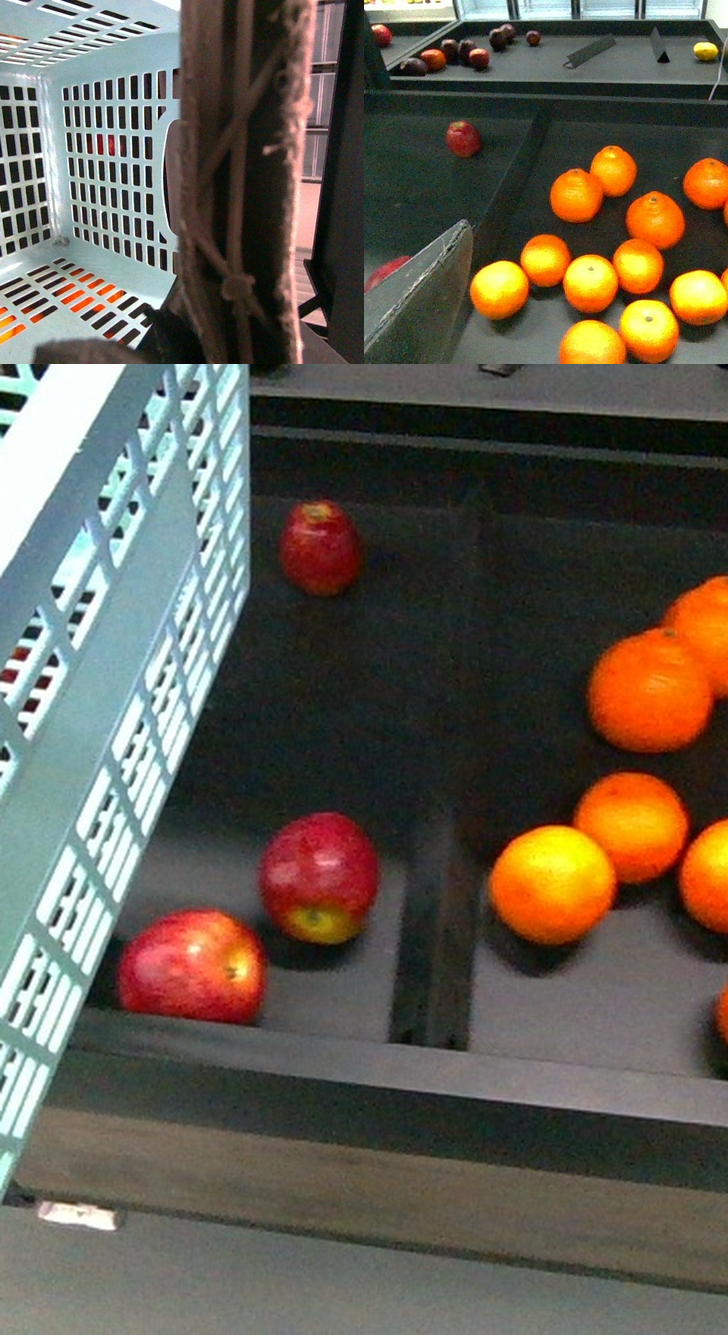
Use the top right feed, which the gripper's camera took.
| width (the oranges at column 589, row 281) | 8 cm |
